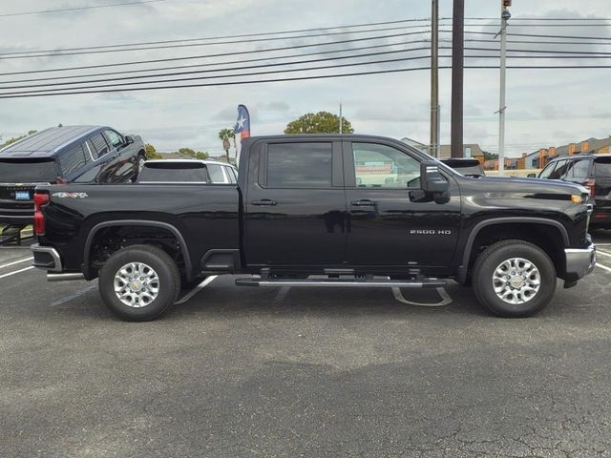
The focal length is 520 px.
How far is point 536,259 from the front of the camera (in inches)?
208

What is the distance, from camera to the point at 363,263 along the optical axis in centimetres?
547

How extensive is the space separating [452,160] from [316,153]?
6.00 m

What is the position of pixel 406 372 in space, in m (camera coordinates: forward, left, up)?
(4.04, -0.78, -1.12)

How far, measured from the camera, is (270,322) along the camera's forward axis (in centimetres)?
548

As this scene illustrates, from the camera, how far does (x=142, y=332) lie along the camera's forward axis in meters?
5.19

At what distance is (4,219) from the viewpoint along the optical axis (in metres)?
10.4

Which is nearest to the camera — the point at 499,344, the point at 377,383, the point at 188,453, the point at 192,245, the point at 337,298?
the point at 188,453

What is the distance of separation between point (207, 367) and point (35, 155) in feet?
26.1

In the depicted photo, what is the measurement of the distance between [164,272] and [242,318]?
0.97 metres

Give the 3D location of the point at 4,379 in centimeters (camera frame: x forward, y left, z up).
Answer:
(404, 235, -117)

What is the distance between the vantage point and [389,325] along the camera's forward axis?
17.3 feet

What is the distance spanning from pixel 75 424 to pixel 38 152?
860 cm

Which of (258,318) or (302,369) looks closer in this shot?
(302,369)

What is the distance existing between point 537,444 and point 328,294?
3.90m

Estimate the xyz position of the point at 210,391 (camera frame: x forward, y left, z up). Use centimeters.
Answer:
(376, 69, -118)

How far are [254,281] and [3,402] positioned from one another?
8.28 ft

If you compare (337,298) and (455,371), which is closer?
(455,371)

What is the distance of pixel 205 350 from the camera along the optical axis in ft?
15.2

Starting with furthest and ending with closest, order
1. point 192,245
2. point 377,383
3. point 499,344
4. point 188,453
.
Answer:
point 192,245 → point 499,344 → point 377,383 → point 188,453

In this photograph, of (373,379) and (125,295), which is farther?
(125,295)

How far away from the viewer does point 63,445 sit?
3.04 m

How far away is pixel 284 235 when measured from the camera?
542 cm
